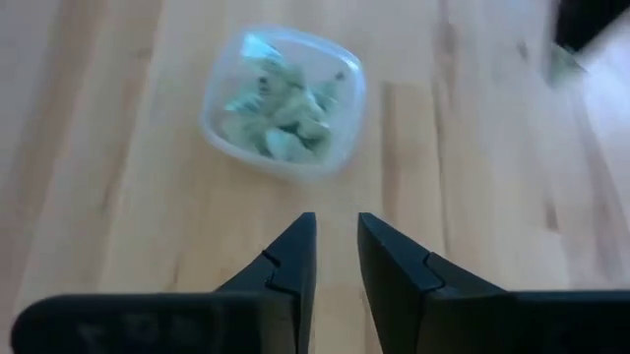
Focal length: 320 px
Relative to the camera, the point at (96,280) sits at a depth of 0.195 m.
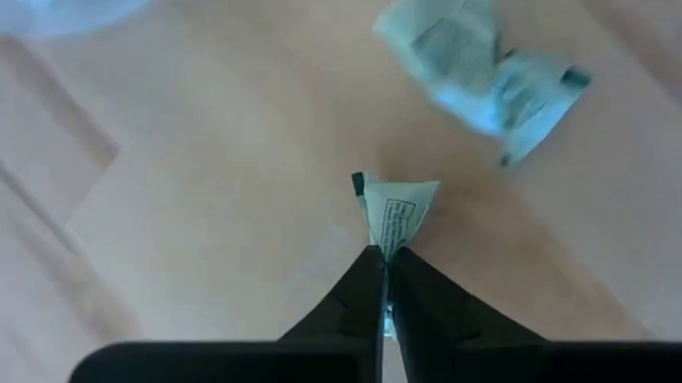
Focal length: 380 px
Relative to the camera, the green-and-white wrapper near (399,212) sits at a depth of 0.105 m.
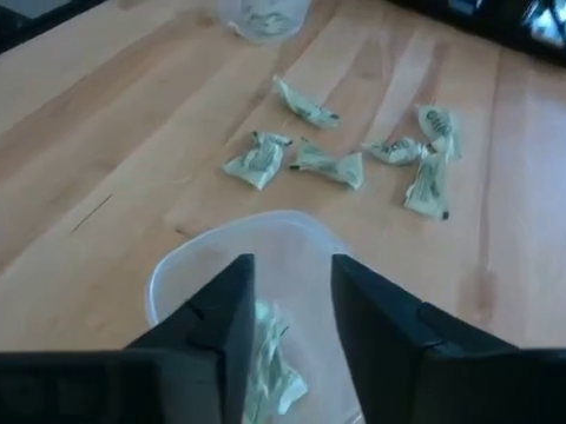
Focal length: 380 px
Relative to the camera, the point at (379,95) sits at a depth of 0.341 m.
